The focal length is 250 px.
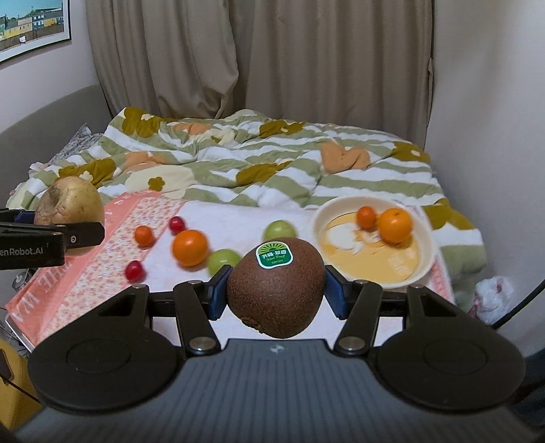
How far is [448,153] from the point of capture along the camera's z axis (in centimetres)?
98.3

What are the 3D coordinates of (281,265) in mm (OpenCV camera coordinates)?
(2, 25, 113)

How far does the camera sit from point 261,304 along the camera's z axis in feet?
0.347

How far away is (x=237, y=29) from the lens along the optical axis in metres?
1.153

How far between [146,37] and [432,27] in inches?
64.60

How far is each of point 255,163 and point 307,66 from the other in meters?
0.724

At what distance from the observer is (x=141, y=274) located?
33.2 cm

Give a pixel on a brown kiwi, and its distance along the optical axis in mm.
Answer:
(275, 287), 108 mm

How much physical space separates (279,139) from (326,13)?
0.765 metres

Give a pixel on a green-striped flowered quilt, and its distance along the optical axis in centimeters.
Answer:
(238,160), 96.7 centimeters

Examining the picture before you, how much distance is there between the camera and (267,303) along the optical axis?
105 millimetres

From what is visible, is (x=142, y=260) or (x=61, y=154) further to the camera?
(x=61, y=154)

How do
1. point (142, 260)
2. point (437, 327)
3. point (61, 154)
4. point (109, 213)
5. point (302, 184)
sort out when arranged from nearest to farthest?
point (437, 327), point (142, 260), point (109, 213), point (302, 184), point (61, 154)

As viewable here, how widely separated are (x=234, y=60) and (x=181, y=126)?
0.469 m

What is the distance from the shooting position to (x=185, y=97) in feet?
4.474

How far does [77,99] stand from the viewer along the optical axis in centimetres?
114.4

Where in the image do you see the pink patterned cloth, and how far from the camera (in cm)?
(82,269), 34.2 cm

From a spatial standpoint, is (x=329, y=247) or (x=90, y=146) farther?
(x=90, y=146)

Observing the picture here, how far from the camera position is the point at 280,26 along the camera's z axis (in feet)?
3.762

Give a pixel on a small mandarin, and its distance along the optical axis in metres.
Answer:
(144, 236), 0.382 metres

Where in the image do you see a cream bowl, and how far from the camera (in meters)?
[426,245], 0.346 meters

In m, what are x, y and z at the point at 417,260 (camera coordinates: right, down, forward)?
(0.217, 0.078, 0.343)
